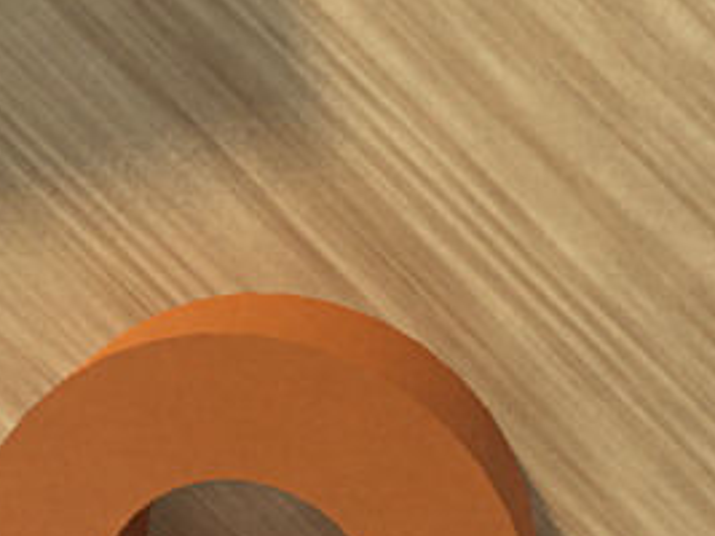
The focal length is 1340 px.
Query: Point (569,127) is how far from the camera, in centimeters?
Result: 14.9 cm
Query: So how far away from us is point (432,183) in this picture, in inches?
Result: 6.0 in
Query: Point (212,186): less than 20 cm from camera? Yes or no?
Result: yes
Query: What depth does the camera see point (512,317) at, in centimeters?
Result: 15.4 cm
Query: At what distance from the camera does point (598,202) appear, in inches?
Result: 5.9 in
